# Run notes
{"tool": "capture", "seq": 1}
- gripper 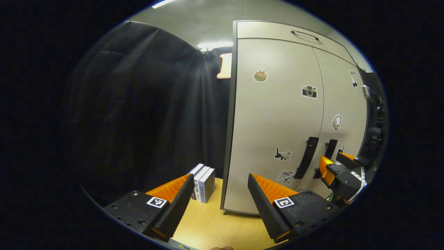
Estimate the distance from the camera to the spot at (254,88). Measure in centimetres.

26.6

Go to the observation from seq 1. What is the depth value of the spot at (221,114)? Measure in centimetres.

95.4

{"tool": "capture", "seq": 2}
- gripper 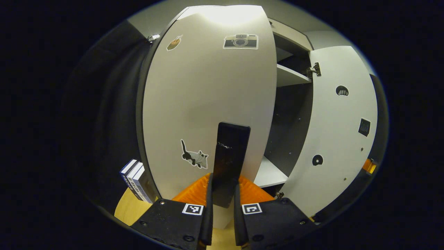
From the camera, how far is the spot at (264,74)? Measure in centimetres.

11.5

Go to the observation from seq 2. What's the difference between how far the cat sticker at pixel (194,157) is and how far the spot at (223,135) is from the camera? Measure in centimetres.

4.9

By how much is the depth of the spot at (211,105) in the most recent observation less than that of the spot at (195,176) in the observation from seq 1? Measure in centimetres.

40.1

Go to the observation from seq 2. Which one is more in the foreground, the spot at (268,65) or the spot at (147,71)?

spot at (268,65)

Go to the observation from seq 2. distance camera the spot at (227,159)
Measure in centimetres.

10.0

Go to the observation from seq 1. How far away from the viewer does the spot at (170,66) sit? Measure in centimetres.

63.1

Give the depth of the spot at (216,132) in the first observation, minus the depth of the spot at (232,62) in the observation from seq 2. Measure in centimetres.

87.0

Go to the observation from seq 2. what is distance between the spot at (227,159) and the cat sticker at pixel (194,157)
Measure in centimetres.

6.5

